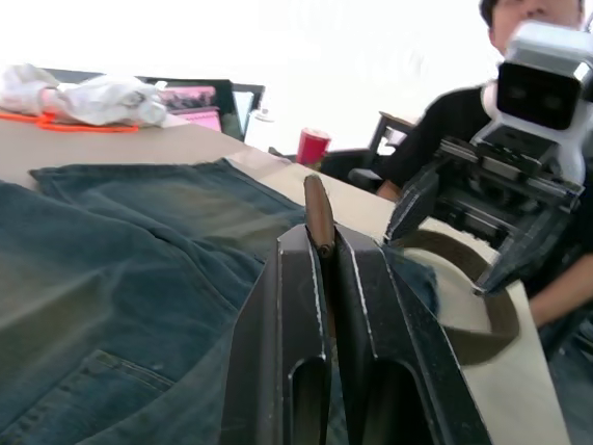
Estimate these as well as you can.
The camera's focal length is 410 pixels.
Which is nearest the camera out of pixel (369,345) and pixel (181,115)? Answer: That's pixel (369,345).
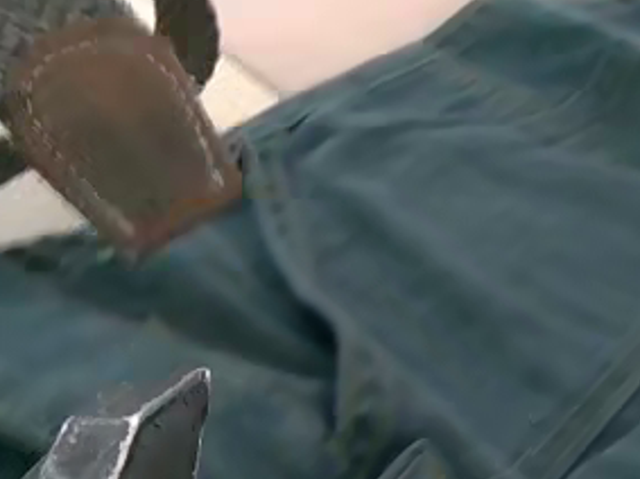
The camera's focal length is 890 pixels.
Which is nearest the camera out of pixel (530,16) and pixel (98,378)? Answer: That's pixel (98,378).
